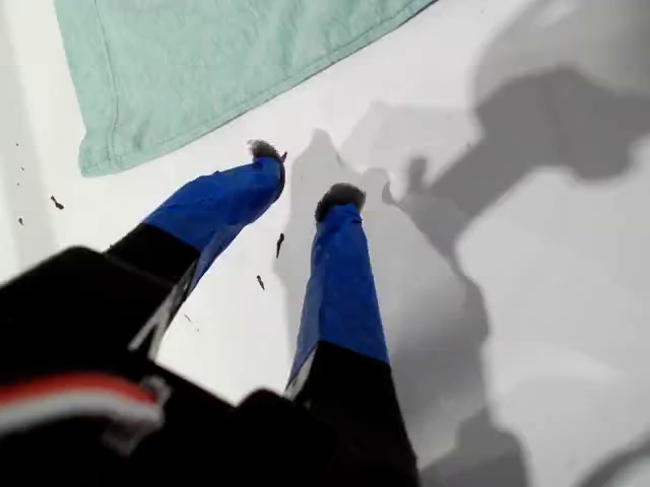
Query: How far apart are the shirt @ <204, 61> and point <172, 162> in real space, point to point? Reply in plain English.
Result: Straight-line distance, the shirt @ <204, 61> to point <172, 162>: 5.4 centimetres.
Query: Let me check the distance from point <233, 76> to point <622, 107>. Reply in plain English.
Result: The distance of point <233, 76> from point <622, 107> is about 14.6 centimetres.
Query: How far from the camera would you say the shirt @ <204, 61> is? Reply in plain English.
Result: Relative to the camera, the shirt @ <204, 61> sits at a depth of 22.1 centimetres.
